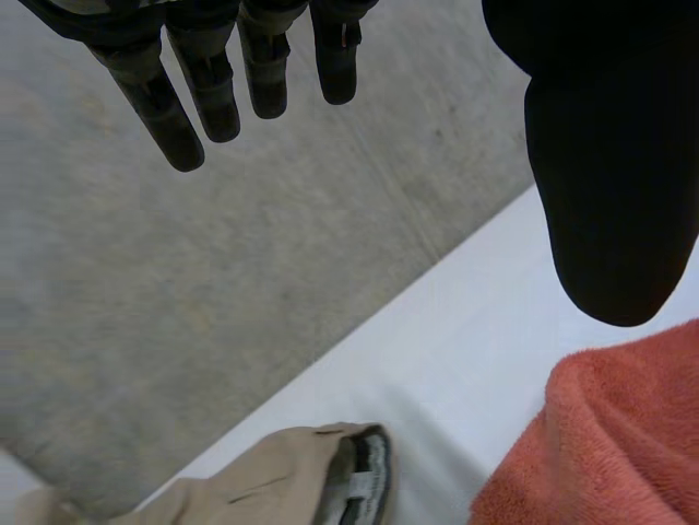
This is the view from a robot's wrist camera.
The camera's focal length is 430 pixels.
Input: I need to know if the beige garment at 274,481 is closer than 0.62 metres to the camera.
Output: yes
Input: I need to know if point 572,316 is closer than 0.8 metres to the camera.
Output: yes
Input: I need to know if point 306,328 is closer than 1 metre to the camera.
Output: yes
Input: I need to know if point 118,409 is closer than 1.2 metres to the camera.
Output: yes
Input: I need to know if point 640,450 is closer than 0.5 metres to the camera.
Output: yes
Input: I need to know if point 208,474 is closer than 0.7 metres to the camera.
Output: yes
